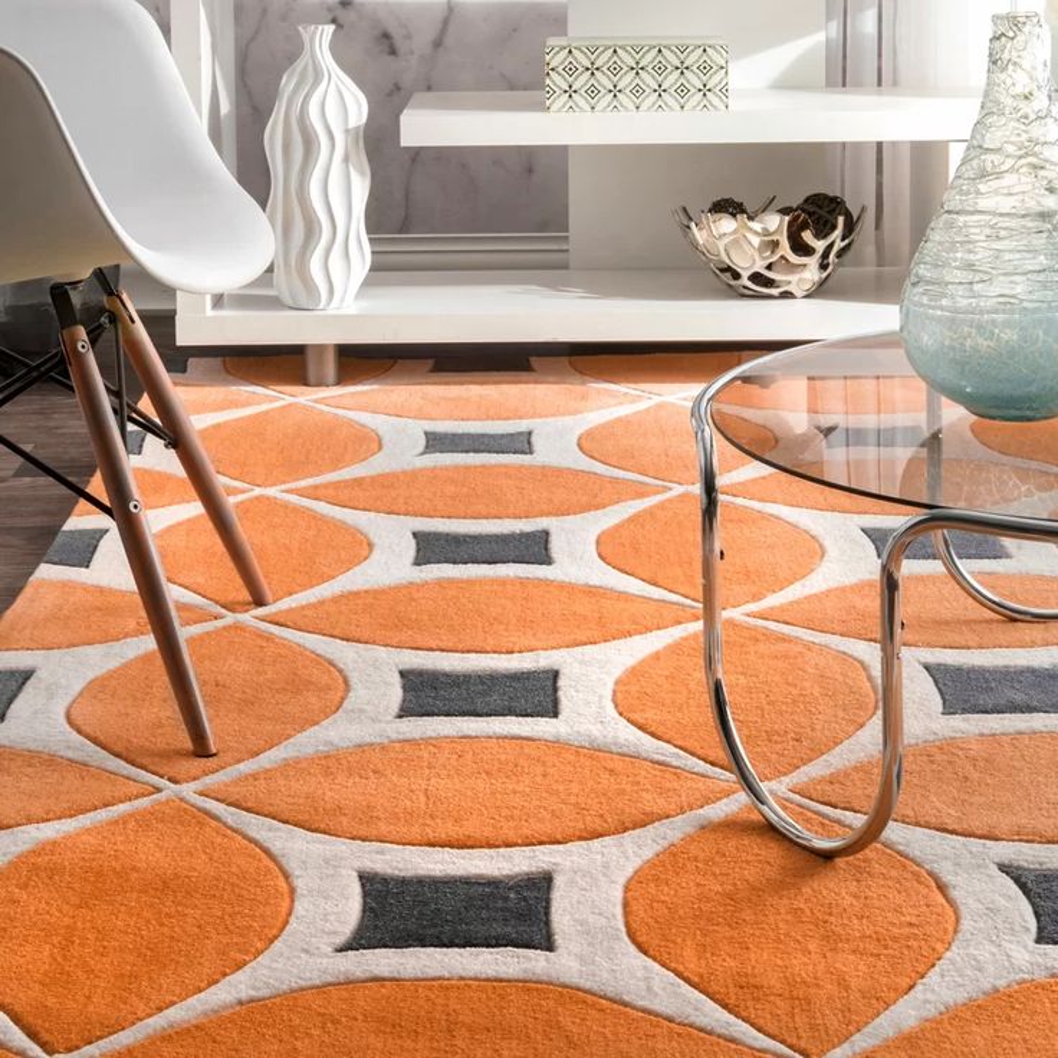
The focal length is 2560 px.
lens-to-console table lower shelf at pixel (539,308) distance: 3.25m
distance the console table lower shelf at pixel (539,308) to the patterned decorative box at pixel (636,74): 0.32m
lens-to-wooden chair leg at pixel (137,536) distance: 2.14m
farther of the spot at (1001,847) and the white ribbed vase at pixel (319,181): the white ribbed vase at pixel (319,181)
the wooden chair leg at pixel (137,536) / the spot at (163,837) distance: 0.27m
farther of the spot at (51,738) and the patterned decorative box at pixel (636,74): the patterned decorative box at pixel (636,74)
est. distance the white ribbed vase at pixel (319,181) to the spot at (1001,847): 1.48m
the spot at (733,847) z distance from camera: 2.00m
